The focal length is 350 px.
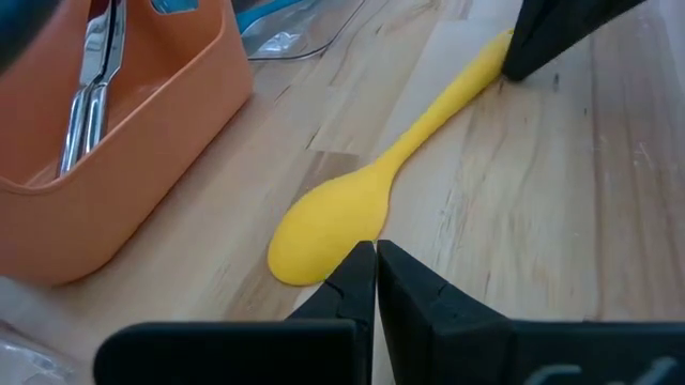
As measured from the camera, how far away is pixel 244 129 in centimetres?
22.4

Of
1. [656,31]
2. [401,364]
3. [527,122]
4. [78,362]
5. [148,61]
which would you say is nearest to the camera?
[401,364]

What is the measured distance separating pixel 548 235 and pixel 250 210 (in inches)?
5.13

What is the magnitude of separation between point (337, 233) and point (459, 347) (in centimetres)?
9.7

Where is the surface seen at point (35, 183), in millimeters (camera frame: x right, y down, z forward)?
(-206, -8, 229)

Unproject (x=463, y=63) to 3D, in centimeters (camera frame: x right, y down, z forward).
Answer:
(7.4, -8.2, 21.4)

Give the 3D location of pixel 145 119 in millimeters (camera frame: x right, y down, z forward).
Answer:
(-97, -37, 167)

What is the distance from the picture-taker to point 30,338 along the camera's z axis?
0.151 m

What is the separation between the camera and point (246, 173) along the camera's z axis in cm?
19.3

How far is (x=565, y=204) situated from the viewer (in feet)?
0.437

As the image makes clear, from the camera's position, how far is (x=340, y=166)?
179 mm

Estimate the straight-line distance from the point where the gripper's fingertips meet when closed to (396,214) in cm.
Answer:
4.4

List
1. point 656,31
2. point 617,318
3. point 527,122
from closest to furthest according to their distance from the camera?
1. point 617,318
2. point 527,122
3. point 656,31

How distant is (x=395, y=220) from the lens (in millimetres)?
148

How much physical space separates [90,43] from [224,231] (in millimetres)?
173

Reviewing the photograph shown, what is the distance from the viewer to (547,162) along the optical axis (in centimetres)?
14.9

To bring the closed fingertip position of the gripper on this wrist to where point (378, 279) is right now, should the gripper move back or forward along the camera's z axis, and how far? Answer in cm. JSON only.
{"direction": "back", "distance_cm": 2.0}

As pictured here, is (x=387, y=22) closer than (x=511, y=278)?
No

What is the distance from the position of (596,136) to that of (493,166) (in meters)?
0.047

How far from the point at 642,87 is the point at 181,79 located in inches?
9.02

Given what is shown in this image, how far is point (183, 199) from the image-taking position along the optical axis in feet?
0.628

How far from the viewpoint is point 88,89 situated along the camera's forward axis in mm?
211

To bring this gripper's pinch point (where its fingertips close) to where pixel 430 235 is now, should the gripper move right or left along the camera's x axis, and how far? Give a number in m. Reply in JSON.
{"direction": "right", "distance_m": 0.024}

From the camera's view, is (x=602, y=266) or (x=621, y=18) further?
(x=621, y=18)

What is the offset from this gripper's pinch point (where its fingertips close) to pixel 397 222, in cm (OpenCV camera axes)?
(1.2, -0.8, 3.7)

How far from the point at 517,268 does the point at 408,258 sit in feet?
0.182

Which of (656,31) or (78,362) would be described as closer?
(78,362)
